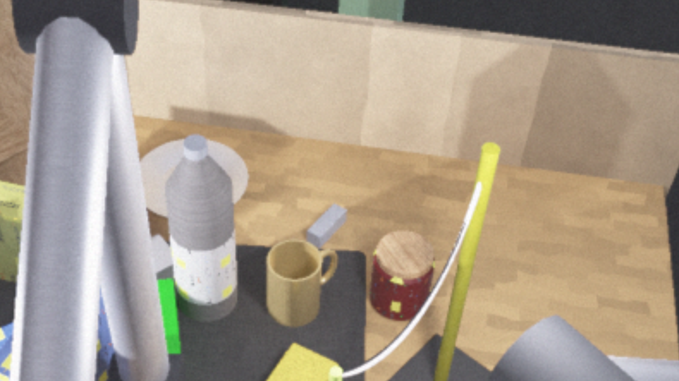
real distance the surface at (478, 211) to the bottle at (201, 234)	1.3 feet.
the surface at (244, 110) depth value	5.6 feet.
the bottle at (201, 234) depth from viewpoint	4.3 feet.
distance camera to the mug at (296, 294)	4.5 feet.
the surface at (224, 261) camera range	4.5 feet.
